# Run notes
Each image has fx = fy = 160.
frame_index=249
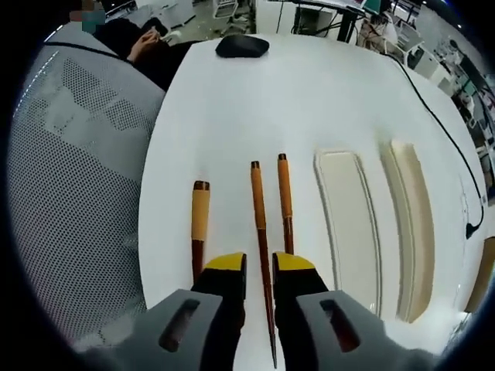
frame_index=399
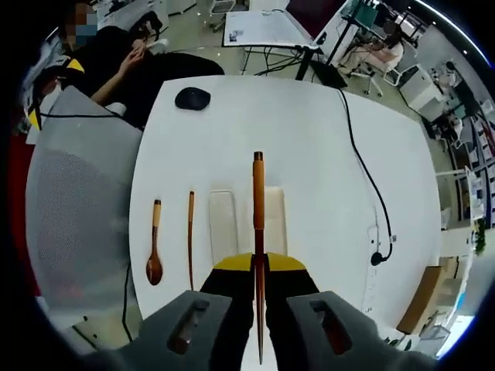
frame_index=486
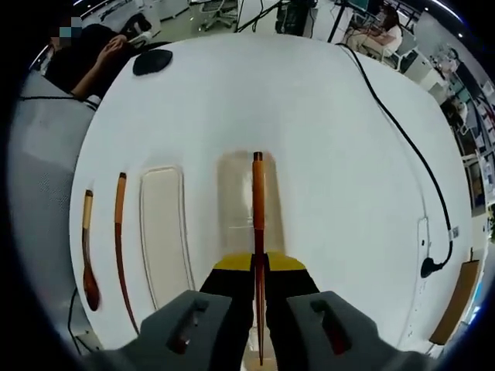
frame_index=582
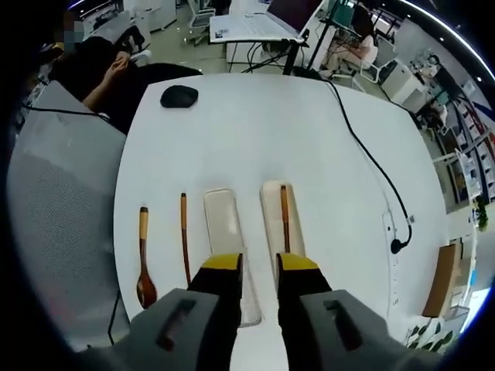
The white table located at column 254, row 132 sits 328 mm from the camera.
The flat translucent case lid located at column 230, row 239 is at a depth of 246 mm.
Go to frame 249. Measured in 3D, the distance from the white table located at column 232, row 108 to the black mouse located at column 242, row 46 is 154 mm.
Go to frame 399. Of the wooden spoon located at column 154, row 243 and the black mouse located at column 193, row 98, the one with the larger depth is the black mouse.
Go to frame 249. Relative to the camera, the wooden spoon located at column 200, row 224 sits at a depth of 138 mm.
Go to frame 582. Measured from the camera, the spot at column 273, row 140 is 326 mm away.
